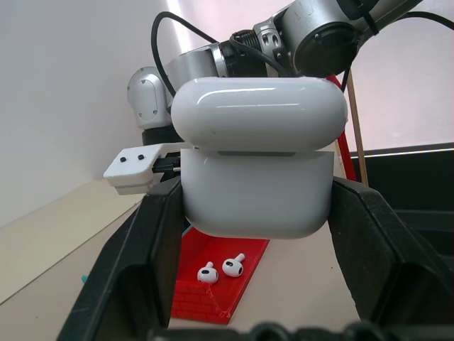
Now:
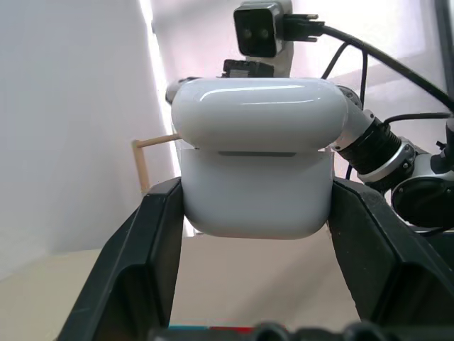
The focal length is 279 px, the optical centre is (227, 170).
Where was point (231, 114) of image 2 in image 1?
moved
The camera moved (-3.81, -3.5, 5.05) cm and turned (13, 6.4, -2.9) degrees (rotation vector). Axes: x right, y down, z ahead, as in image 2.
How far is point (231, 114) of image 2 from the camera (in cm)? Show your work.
Match in image 1: it moved, so can't triangulate
Depth ≈ 7.5 cm
